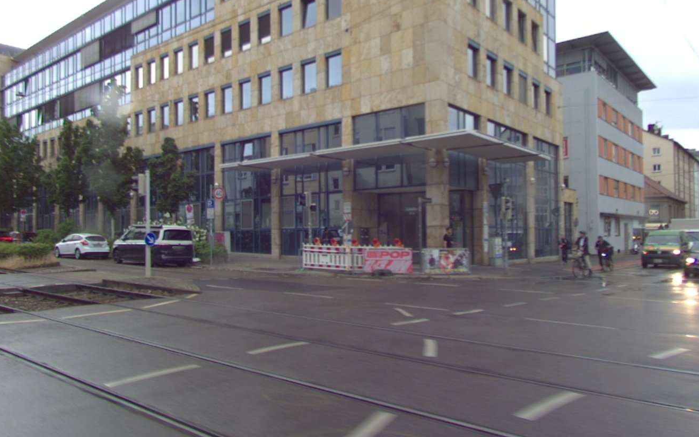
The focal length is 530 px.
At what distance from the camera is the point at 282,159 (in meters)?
25.7

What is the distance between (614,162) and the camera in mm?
48459

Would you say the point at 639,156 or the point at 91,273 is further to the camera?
the point at 639,156

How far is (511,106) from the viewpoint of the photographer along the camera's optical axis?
28693 millimetres

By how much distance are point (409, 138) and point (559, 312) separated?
1204 cm

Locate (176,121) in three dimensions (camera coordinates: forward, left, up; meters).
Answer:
(34.62, 11.54, 6.28)

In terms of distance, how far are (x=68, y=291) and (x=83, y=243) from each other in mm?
19130

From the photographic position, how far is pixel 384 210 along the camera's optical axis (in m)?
26.5

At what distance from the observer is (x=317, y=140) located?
26.6 m

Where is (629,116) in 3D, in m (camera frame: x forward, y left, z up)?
(54.02, -27.39, 9.75)

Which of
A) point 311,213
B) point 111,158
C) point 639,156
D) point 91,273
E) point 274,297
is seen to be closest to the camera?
point 274,297

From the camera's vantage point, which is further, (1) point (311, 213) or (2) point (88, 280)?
(1) point (311, 213)

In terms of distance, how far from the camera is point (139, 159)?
34.4 metres

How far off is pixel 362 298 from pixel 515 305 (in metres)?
2.99

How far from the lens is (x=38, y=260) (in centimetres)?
2043

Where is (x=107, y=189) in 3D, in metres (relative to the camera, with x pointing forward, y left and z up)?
(32.79, 15.48, 1.78)

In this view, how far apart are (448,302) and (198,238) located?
19326 mm

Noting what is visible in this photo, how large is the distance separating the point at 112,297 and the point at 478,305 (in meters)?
8.27

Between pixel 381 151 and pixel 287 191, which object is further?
pixel 287 191

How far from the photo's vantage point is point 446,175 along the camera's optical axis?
22.7m

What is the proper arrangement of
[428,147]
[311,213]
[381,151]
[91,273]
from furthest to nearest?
[311,213], [381,151], [428,147], [91,273]

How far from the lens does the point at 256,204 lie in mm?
29319

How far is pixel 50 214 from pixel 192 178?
2536cm
